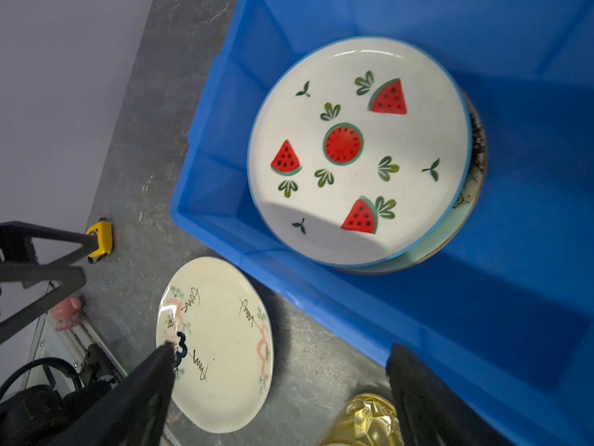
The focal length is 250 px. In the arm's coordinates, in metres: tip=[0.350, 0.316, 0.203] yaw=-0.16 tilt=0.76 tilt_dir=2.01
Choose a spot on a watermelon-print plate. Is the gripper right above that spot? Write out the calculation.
Watermelon-print plate: at (360, 153)
Spot straight below the gripper: (341, 309)
Error right in the picture ≈ 0.008 m
Error up in the picture ≈ 0.125 m
Picture right, in the arm's axes = (cos(yaw), sin(yaw)) = (cos(-0.16), sin(-0.16)) = (0.987, -0.159)
Picture up, in the arm's axes = (-sin(yaw), cos(yaw)) = (0.159, 0.987)
Move = error right · picture right + error up · picture up = 0.008 · (0.987, -0.159) + 0.125 · (0.159, 0.987) = (0.028, 0.122) m
New position = tip + move = (0.350, 0.316) + (0.028, 0.122) = (0.378, 0.438) m
Length of the move = √(0.028² + 0.122²) = 0.125 m
Lined up (within 0.02 m)? 0.125 ≥ 0.02, so no
